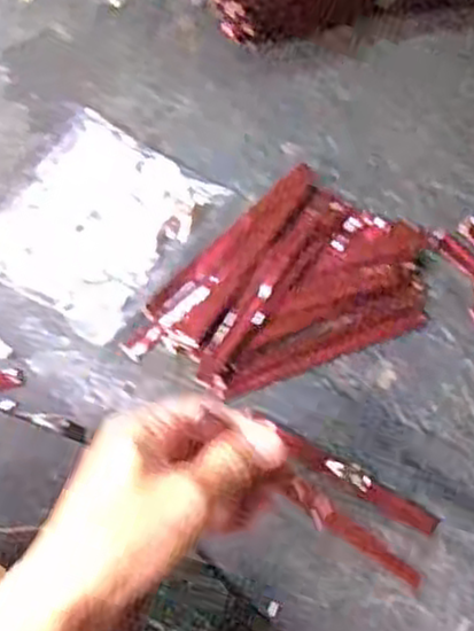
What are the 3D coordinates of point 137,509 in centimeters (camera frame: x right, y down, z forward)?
(-4.3, 8.3, 35.8)

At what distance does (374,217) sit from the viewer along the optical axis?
588mm

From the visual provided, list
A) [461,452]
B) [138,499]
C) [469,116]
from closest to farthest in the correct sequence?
1. [138,499]
2. [461,452]
3. [469,116]

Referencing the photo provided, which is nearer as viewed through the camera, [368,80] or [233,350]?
[233,350]

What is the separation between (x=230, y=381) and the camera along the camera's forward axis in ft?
1.83

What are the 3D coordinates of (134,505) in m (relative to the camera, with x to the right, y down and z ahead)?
(-0.044, 0.081, 0.359)

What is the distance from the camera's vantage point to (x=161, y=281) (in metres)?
0.58

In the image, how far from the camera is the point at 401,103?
24.68 inches

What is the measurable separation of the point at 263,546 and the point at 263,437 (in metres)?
0.14

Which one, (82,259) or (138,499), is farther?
(82,259)

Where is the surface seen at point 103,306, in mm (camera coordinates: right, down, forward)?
(-88, -4, 573)

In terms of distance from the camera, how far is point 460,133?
62.0 cm

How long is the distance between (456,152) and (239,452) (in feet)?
1.02

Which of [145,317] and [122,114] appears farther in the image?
[122,114]

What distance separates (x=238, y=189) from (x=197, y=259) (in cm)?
5.7

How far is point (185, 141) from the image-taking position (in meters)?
0.62

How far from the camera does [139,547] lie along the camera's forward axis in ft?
1.15

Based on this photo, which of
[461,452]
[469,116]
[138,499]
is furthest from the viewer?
[469,116]

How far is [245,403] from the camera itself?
55.7 cm

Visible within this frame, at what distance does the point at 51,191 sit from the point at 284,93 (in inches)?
6.89

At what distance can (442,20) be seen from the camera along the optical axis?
2.086ft

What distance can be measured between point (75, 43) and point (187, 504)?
0.41m

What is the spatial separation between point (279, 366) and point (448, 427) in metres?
0.12
